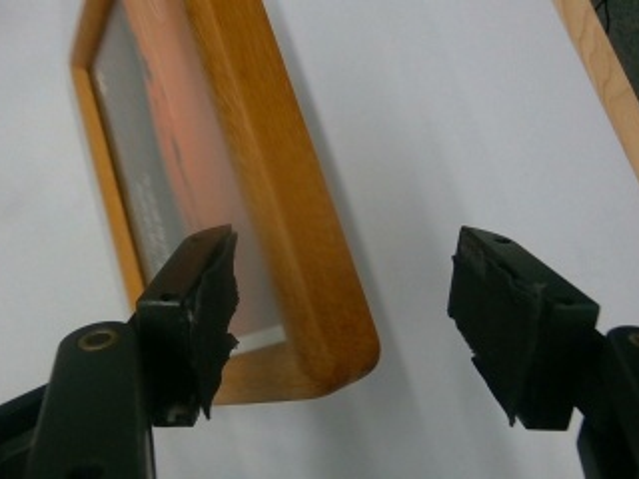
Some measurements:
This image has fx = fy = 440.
Checking: how far is the point at (422,170) from the point at (522,446) (cm)? Leave out the unit.

15.4

Tell me: the point at (528,290) or the point at (422,170), which is nearer the camera?

point at (528,290)

Estimate the distance from the camera to the point at (434,246). Report lengths in cm. Leave out the unit.

24.0

